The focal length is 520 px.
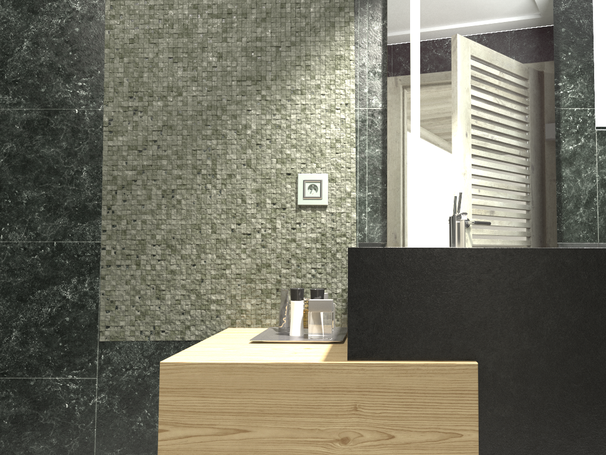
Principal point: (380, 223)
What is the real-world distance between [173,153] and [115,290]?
605mm

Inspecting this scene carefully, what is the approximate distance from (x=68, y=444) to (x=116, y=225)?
0.89 m

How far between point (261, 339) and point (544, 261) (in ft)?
3.19

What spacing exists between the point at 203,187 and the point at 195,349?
744 millimetres

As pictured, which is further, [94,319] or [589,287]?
[94,319]

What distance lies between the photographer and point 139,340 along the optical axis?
6.86 ft

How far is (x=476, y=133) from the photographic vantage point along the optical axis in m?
2.08

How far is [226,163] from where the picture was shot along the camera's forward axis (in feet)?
6.98

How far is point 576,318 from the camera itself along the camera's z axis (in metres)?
1.48

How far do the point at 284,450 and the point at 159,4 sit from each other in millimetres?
1831

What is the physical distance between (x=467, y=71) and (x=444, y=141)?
0.30 meters

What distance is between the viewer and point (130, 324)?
82.4 inches

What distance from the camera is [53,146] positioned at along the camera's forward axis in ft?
7.01

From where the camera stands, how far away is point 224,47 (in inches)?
84.8

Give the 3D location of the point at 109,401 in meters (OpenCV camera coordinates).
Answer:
(-1.09, 0.72, 2.08)

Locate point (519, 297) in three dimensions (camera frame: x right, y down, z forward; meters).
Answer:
(0.40, 0.21, 1.48)

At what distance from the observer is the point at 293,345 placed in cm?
170

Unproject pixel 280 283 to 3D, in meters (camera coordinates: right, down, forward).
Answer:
(-0.41, 0.24, 2.10)

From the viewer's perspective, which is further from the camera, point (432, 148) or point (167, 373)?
point (432, 148)

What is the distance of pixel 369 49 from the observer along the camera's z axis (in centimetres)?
215

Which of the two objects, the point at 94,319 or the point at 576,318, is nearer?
the point at 576,318
